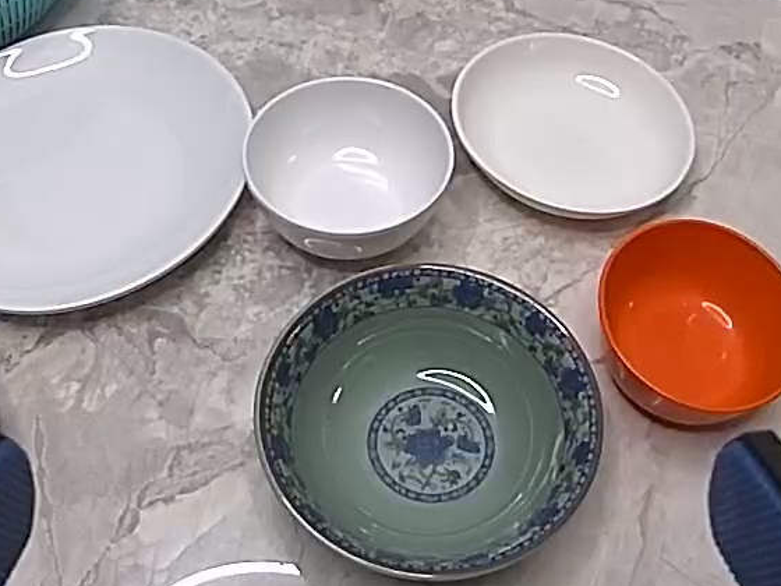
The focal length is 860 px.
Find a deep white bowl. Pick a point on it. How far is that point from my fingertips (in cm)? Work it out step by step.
Where the fingertips would meet: at (378, 432), depth ≈ 12.9 cm
Deep white bowl: at (346, 159), depth ≈ 51.5 cm
Ahead = object depth - fingertip depth = 51.5 - 12.9 = 38.6 cm
Right of the fingertips ≈ -1.6 cm
Down from the fingertips ≈ -5.9 cm
Total distance = √(ahead² + right² + down²) = √(38.6² + (-1.6)² + (-5.9)²) = 39.1 cm
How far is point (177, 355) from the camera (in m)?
0.430
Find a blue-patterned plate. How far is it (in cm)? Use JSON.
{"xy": [431, 417], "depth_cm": 40.2}
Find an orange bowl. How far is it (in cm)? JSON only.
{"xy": [702, 317], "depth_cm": 43.6}
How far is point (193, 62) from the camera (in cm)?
55.4
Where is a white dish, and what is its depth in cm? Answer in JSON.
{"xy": [74, 166], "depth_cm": 50.8}
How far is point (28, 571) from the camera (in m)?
0.350
